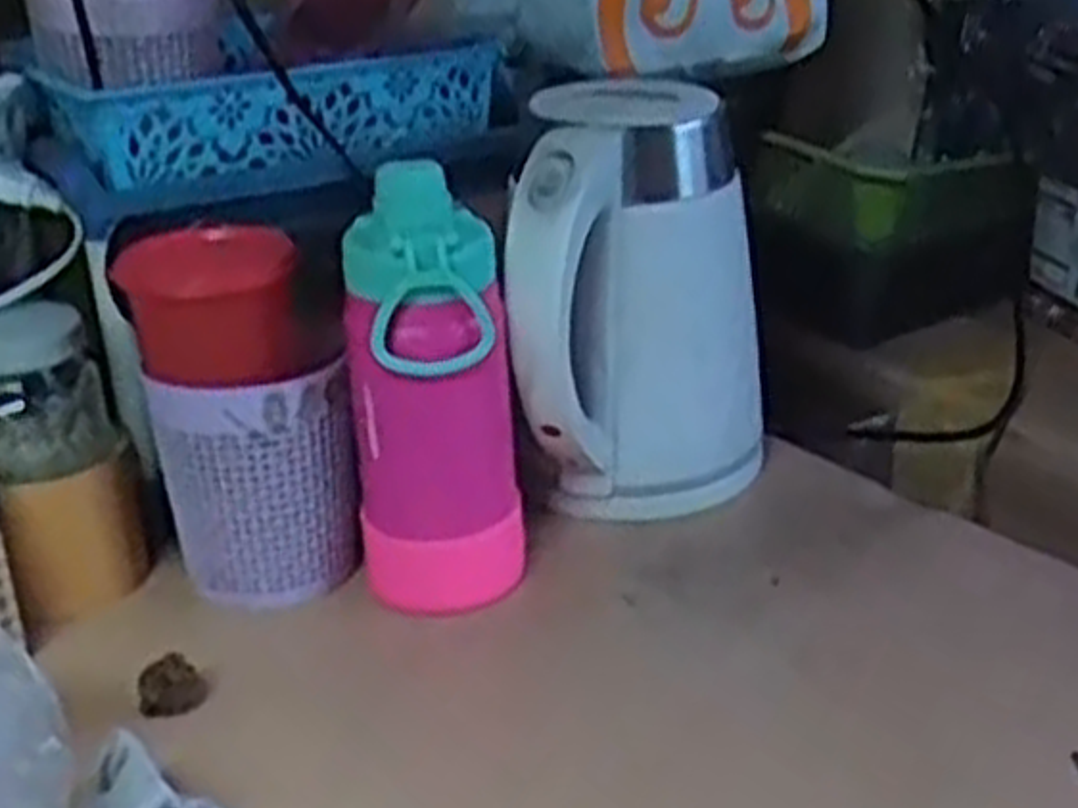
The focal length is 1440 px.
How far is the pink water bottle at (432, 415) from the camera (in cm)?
67.4
